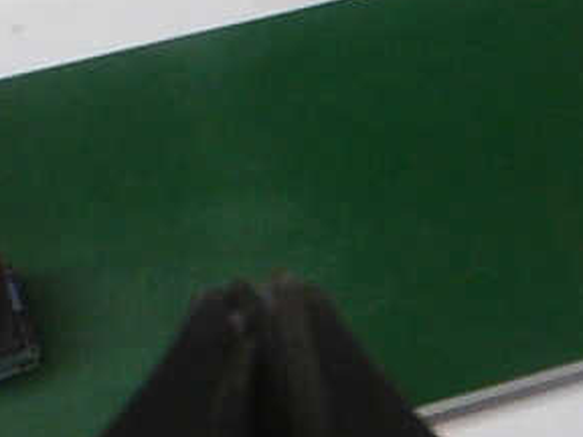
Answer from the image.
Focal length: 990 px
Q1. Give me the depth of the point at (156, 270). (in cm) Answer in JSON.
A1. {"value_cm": 32.2}

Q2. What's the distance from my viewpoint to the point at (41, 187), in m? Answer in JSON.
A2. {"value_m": 0.329}

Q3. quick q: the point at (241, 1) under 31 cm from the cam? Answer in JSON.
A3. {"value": false}

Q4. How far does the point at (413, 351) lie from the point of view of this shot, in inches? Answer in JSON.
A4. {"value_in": 12.5}

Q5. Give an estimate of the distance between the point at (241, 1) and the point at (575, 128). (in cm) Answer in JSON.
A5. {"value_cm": 16.2}

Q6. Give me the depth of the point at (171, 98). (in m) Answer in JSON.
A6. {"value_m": 0.342}

